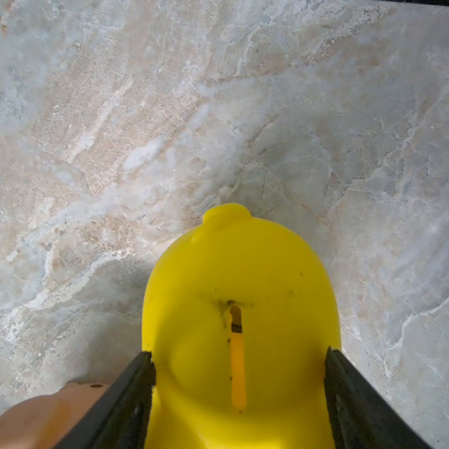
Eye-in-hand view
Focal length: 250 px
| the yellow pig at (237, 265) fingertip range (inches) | 1.4 |
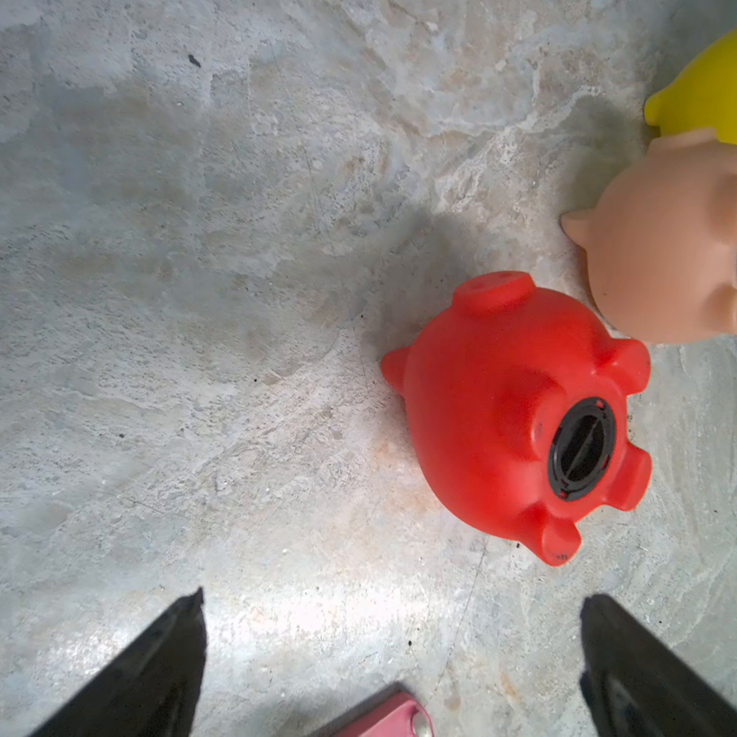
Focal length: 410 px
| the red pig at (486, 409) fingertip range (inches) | 3.3 |
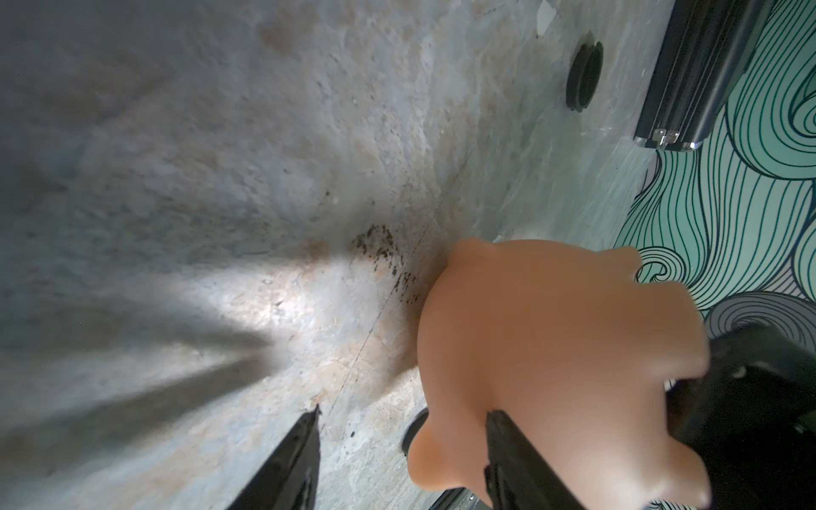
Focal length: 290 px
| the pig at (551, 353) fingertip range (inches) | 2.2 |
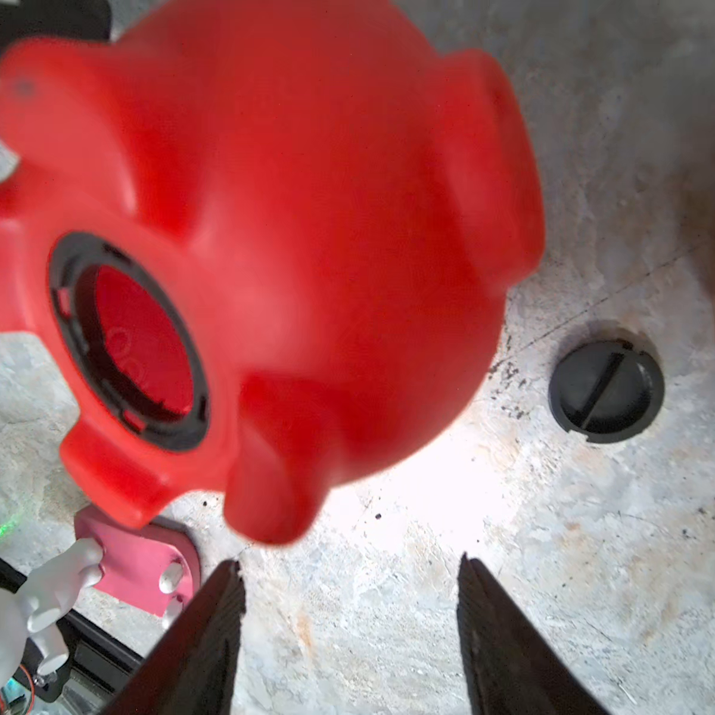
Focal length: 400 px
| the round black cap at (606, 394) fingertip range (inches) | 4.4 |
